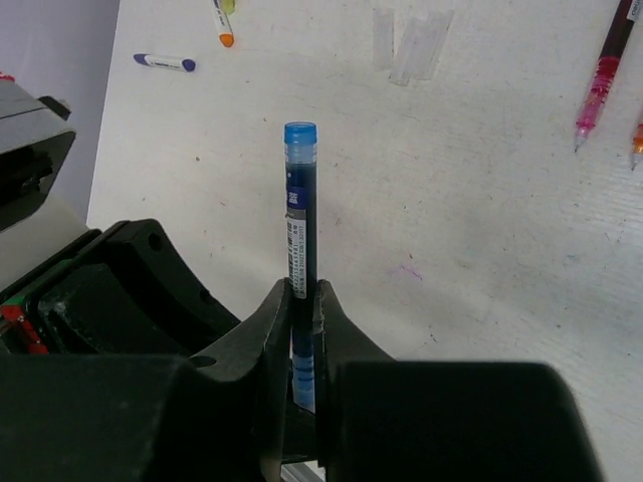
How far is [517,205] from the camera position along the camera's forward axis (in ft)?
0.755

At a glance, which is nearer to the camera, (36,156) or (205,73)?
(36,156)

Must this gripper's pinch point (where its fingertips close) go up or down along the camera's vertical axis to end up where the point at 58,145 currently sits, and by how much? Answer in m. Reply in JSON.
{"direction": "up", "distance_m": 0.048}

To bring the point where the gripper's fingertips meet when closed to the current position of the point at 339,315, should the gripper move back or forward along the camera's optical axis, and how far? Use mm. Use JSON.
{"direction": "back", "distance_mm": 41}

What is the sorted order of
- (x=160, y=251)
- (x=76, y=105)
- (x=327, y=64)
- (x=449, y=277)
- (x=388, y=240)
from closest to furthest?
(x=160, y=251) → (x=449, y=277) → (x=388, y=240) → (x=327, y=64) → (x=76, y=105)

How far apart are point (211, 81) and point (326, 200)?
20.1cm

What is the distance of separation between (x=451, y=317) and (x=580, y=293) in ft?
0.243

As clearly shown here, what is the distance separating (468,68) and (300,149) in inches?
7.25

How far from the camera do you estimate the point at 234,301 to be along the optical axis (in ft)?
1.276

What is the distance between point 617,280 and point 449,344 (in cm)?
10.0

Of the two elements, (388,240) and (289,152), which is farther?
(388,240)

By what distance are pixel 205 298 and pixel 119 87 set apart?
490 millimetres

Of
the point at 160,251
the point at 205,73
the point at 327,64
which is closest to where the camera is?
the point at 160,251

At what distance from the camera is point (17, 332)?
0.119 metres

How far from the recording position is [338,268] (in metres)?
0.311

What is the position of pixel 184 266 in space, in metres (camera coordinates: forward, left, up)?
(0.170, 0.060, -0.009)

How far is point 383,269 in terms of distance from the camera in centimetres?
28.6

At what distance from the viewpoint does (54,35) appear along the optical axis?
1.762ft

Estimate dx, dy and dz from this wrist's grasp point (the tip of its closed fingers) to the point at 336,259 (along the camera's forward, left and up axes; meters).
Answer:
(0.162, -0.018, 0.007)

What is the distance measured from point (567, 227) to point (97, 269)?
0.227 m

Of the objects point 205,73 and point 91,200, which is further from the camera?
point 91,200

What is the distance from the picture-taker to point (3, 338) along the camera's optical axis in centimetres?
11.4

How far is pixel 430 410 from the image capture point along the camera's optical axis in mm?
32

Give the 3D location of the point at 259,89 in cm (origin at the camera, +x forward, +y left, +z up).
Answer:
(36.4, 5.8, 14.6)

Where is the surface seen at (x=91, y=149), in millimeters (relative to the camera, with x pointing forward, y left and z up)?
(622, 367, 156)

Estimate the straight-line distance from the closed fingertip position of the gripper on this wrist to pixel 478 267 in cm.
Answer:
14.1

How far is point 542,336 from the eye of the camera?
0.730ft
